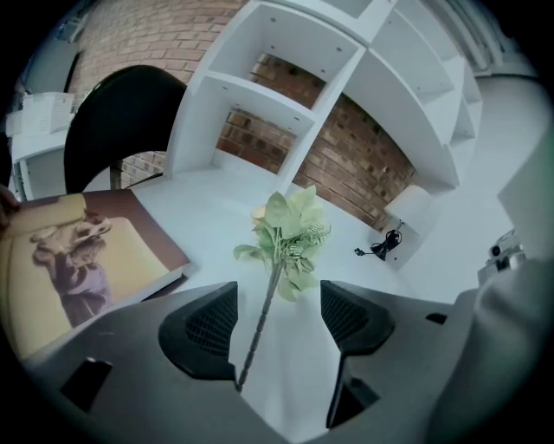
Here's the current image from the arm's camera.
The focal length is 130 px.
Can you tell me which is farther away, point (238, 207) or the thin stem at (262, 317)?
Point (238, 207).
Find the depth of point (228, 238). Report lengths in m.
0.195 meters.
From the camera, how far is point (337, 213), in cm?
56.4 centimeters.
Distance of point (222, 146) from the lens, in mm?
473 millimeters.
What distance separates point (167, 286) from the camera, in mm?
109 millimeters.
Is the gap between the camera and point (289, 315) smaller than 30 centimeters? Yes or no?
Yes.
